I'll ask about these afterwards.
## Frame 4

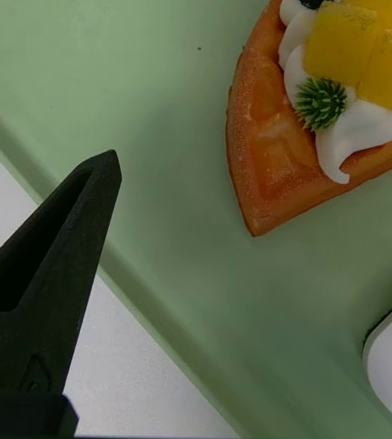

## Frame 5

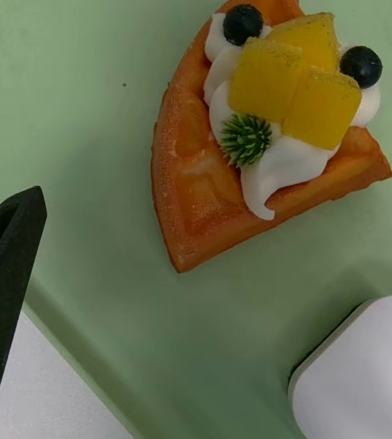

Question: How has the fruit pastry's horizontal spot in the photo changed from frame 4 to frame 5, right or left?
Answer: left

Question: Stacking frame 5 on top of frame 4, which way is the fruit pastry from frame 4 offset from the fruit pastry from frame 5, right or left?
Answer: right

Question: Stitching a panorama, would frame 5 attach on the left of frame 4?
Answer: no

